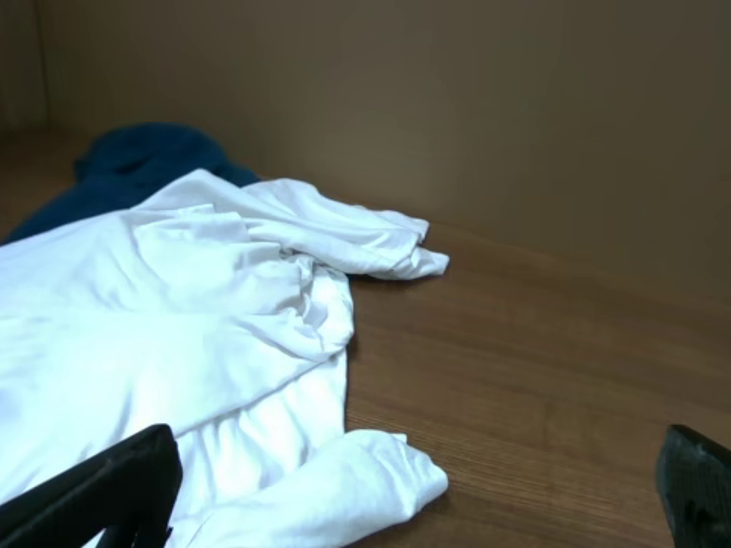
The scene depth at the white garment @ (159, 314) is 32.2 cm.
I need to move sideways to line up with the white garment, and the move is 17.3 cm to the left.
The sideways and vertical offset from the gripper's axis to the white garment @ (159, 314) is 17.3 cm to the left and 9.3 cm down.
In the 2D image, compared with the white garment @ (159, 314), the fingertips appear lower.
